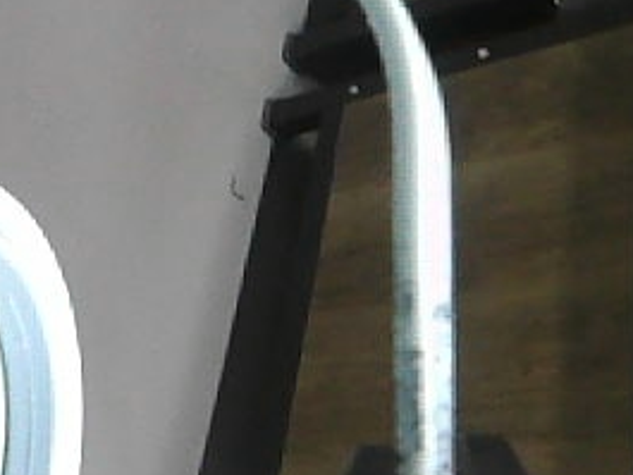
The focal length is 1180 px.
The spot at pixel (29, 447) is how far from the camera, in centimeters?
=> Around 26.8 centimeters.
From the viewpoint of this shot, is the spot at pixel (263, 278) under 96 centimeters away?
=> No
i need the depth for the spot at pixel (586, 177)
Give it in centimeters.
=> The depth is 127.0 centimeters.
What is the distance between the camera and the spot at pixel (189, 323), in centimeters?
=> That's 147.4 centimeters.
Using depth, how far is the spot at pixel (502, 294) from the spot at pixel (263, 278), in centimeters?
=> I'd say 38.8 centimeters.
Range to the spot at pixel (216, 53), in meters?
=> 1.597 meters, roughly.
